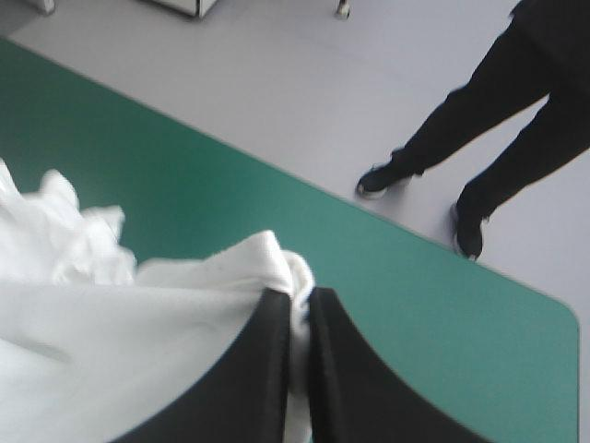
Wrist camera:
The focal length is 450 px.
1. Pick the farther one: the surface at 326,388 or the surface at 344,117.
The surface at 344,117.
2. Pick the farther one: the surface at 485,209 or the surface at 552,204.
The surface at 552,204.
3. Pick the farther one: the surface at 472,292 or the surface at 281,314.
The surface at 472,292.
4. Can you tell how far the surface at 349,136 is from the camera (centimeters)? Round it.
192 cm.
